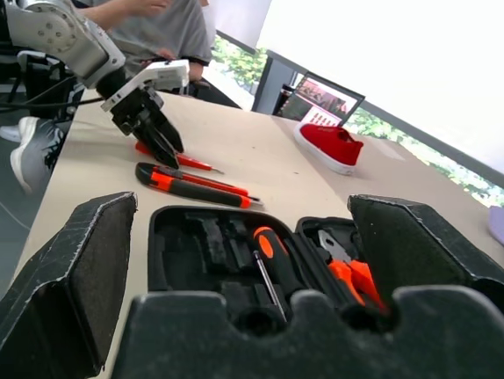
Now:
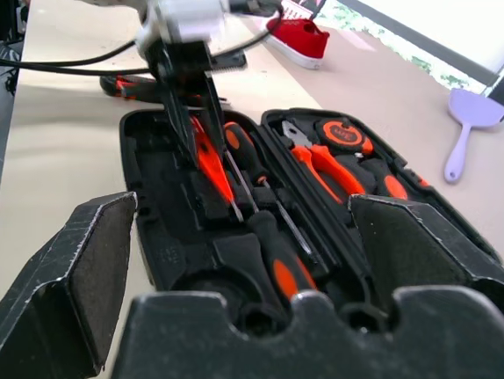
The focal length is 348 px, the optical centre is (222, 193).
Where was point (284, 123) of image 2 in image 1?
[321, 233]
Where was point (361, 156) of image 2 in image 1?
hidden
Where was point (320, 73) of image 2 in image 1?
[353, 179]
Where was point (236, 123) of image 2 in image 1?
[270, 228]
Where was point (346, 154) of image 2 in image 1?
hidden
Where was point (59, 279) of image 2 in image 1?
on the gripper
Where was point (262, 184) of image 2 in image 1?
hidden
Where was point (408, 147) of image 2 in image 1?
hidden
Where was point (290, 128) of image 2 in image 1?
[326, 239]
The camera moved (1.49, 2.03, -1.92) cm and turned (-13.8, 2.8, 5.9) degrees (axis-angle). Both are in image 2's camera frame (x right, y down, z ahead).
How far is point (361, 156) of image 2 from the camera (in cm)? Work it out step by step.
Match in image 1: hidden, so can't triangulate
Depth ~ 37.8 cm
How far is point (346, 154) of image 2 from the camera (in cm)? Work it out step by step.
Match in image 1: hidden, so can't triangulate
Depth ~ 37.5 cm
